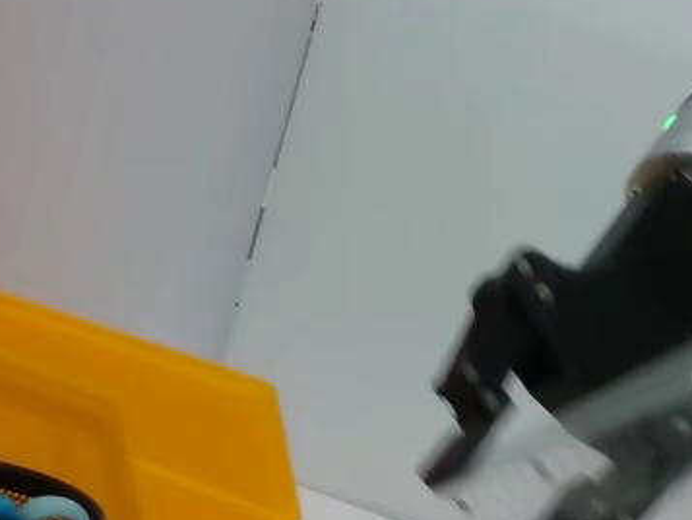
Depth estimate for pixel (375, 41), please.
(A) 0.222 m
(B) 0.926 m
(C) 0.109 m
(D) 0.454 m
Answer:
B
How far back is pixel (282, 28) relative to the trash can @ (123, 433), as seen by the camera?
(A) 0.958 m
(B) 0.630 m
(C) 1.456 m
(D) 0.415 m
Answer:
D
I'd like the distance from the camera to pixel (39, 229).
(A) 0.704 m
(B) 0.232 m
(C) 0.133 m
(D) 0.405 m
Answer:
A
How far is pixel (555, 150) from where the picture was taken?
(A) 1.525 m
(B) 0.878 m
Answer:
B
Find the depth of pixel (70, 423).
(A) 0.497 m
(B) 0.261 m
Answer:
A
